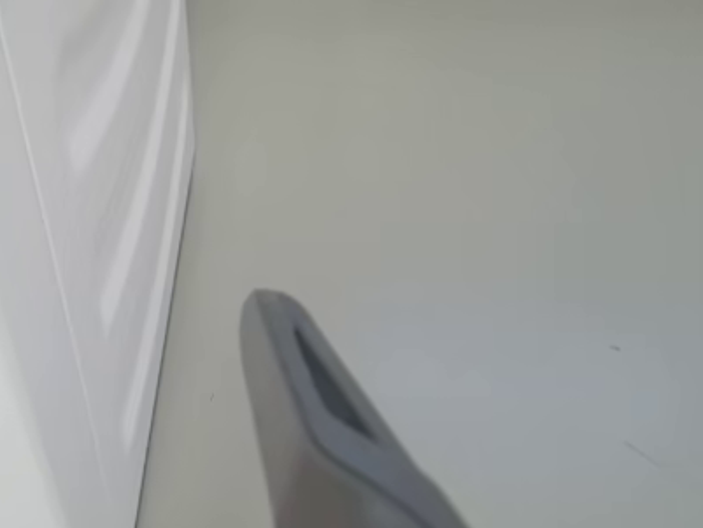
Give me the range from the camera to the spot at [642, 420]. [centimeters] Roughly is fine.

55 cm.

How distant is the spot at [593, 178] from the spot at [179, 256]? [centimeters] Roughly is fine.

30 cm.

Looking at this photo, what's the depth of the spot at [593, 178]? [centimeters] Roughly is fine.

69 cm.

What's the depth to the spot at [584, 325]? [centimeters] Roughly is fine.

59 cm.

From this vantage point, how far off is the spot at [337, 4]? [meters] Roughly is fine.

0.85 m.

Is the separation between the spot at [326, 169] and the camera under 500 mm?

No.

